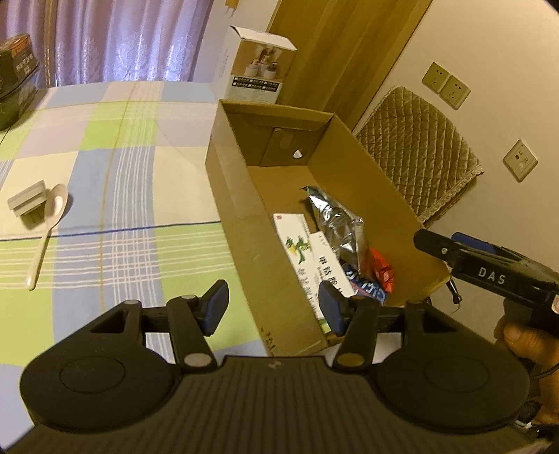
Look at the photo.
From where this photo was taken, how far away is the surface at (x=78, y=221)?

28.3 centimetres.

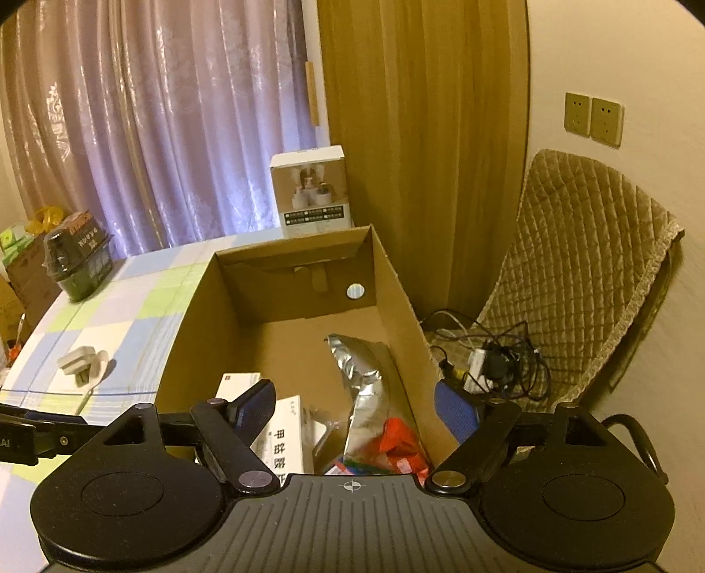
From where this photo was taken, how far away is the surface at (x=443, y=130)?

66.2 centimetres.

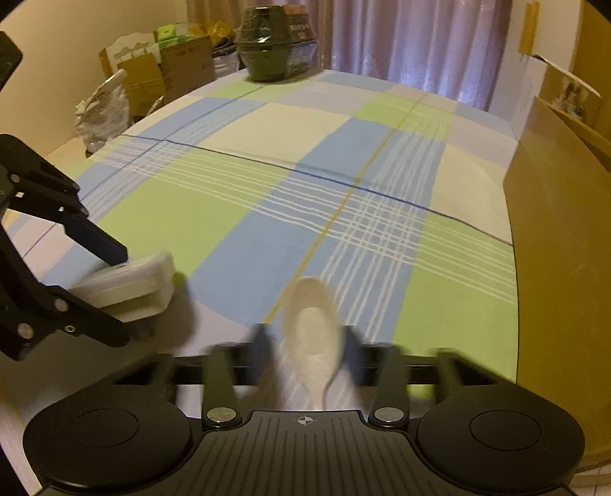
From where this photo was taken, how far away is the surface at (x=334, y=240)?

22.5 centimetres.

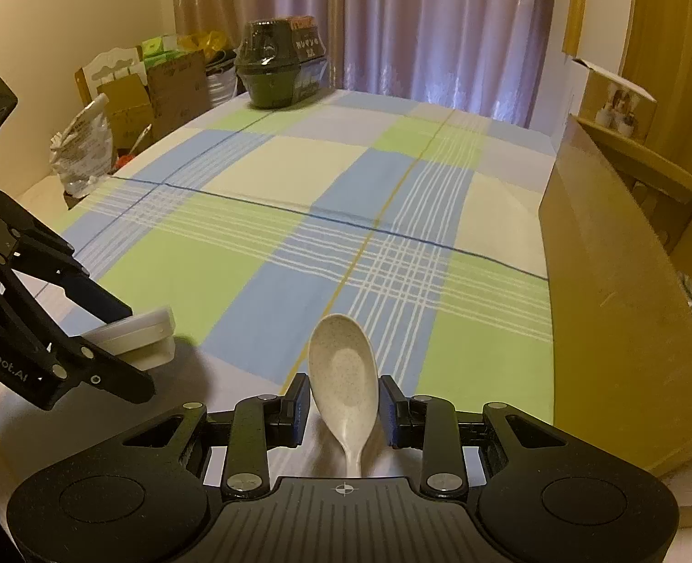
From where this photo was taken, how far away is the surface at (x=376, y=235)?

31.2 centimetres.

